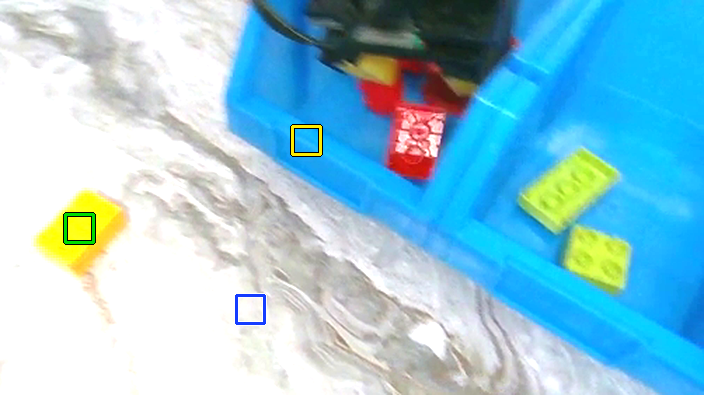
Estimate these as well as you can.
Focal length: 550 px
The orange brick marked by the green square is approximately 4.9 cm in width.
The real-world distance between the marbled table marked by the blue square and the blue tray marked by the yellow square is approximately 10.5 cm.
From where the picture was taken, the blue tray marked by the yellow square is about 32.2 cm away.
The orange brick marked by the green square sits 33.5 cm from the camera.
